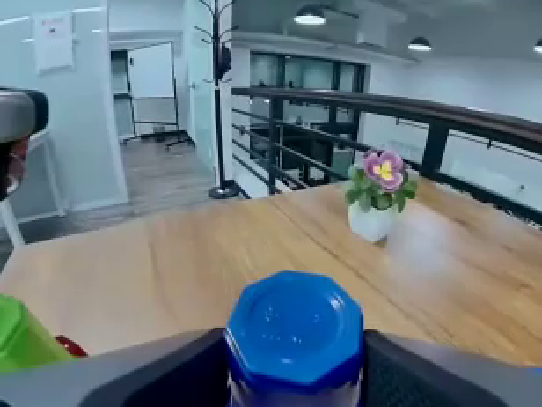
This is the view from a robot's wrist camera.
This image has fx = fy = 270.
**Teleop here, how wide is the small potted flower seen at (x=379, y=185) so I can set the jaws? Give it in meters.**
Approx. 0.094 meters

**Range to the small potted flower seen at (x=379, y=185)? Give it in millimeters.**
Approx. 371 millimeters

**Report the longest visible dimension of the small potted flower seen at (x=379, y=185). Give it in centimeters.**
Approx. 13.8 centimeters

